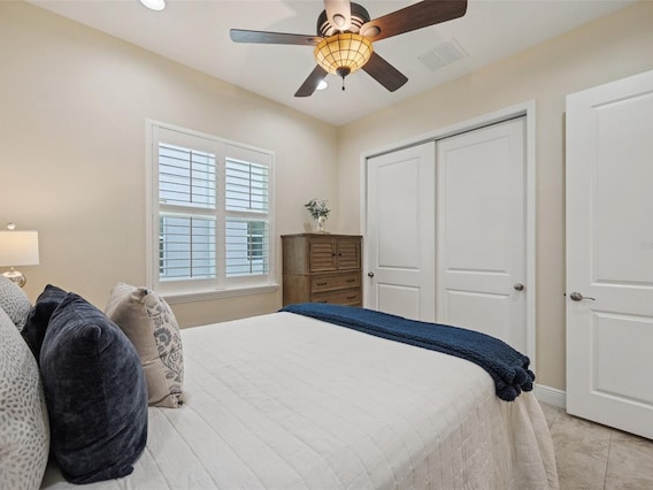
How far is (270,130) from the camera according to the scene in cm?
350

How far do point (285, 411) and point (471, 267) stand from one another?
2.63 metres

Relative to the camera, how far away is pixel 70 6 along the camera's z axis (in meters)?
2.14

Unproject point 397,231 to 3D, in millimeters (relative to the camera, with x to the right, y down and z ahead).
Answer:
(808, -154, 3680)

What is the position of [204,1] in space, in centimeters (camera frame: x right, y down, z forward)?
(-84, -166, 212)

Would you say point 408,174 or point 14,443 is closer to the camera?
point 14,443

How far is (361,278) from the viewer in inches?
157

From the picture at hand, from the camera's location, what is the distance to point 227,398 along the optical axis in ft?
3.47

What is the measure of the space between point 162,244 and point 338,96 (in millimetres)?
2356

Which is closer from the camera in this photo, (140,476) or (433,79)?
(140,476)

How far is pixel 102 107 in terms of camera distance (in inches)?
94.1

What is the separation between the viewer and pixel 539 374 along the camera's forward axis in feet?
8.71

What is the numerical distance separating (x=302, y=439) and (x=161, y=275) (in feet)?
7.61

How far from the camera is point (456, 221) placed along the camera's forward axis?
10.5ft

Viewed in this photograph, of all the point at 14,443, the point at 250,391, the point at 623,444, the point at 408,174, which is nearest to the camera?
the point at 14,443

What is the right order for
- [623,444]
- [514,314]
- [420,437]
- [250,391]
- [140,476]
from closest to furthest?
1. [140,476]
2. [420,437]
3. [250,391]
4. [623,444]
5. [514,314]

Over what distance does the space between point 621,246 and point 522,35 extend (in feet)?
5.75

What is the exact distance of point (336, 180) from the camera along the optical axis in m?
4.28

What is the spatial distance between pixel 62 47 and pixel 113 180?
3.18 feet

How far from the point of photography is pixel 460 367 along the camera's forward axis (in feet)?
4.22

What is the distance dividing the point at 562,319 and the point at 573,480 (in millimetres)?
1164

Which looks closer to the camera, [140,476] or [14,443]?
[14,443]

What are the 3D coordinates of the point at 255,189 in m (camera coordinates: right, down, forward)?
(-0.77, -0.60, 3.36)
